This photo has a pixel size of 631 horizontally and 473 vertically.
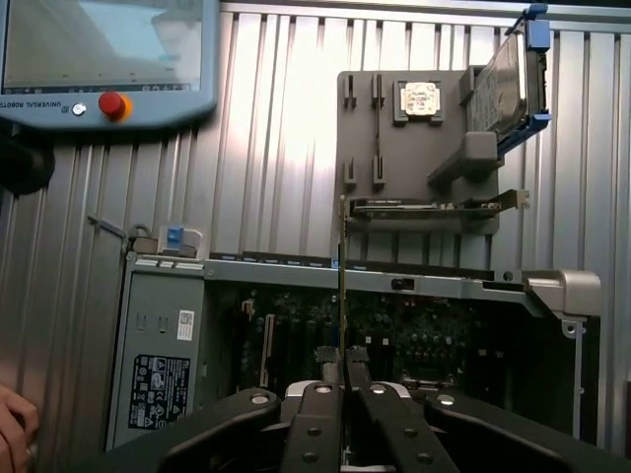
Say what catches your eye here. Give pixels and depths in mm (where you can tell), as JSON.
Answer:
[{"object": "dark motherboard", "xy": [413, 339], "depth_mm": 470}, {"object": "ram", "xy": [343, 275]}, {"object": "open computer case", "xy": [395, 285], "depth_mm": 332}, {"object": "teach pendant", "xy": [99, 59], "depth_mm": 504}]

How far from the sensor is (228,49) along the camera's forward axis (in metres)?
0.534

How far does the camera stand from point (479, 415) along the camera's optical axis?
9.3 centimetres

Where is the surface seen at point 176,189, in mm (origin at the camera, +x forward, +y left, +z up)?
(518, 184, 69)

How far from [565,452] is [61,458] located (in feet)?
1.998

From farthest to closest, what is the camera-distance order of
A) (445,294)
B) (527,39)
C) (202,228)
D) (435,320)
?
(202,228) → (435,320) → (527,39) → (445,294)

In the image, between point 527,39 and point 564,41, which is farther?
point 564,41

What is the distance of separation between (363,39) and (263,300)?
37.7cm

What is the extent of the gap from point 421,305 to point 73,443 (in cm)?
47.8

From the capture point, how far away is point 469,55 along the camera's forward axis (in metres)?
0.524

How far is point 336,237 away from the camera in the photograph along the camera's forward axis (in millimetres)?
505

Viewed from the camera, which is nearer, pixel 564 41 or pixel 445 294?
pixel 445 294

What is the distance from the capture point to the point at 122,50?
1.657ft

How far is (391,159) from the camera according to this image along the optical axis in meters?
0.504

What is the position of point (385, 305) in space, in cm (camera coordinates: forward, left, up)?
(48.0, -8.8, -8.0)

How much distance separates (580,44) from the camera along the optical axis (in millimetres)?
523

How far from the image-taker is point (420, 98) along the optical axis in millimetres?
499
